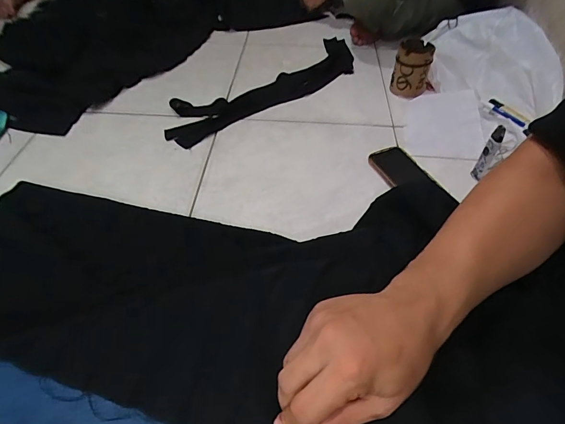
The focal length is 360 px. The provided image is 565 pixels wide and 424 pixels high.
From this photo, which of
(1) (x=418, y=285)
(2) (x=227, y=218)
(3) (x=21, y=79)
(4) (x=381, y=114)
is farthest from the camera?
(3) (x=21, y=79)

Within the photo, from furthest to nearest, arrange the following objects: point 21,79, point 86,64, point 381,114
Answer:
point 86,64 > point 21,79 > point 381,114

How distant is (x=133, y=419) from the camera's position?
0.312 meters

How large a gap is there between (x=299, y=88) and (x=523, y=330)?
0.787 metres

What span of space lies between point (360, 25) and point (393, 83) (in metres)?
0.276

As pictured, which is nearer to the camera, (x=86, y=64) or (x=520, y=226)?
(x=520, y=226)

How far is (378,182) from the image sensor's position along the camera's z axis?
27.70 inches

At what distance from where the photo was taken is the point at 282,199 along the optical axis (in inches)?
26.48

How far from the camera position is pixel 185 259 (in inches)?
23.60

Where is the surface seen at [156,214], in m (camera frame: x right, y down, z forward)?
(-0.220, 0.005, 0.636)

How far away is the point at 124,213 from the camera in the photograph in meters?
0.641

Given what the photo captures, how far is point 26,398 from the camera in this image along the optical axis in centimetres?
32.2

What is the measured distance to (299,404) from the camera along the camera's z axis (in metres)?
0.237

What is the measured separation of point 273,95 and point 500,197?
0.676 metres

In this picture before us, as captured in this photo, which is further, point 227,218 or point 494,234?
point 227,218

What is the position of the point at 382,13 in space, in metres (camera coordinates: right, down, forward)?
(0.272, -0.542, 0.995)

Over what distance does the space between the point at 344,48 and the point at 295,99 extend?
311 mm

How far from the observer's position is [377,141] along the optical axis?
78.5 cm

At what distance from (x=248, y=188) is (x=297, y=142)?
0.580 feet

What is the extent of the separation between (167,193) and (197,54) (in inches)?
22.67

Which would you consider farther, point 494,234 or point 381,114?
point 381,114

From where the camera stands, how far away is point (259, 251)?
0.595 m

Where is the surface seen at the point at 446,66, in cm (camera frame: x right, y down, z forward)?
(40.2, -35.5, 89.0)
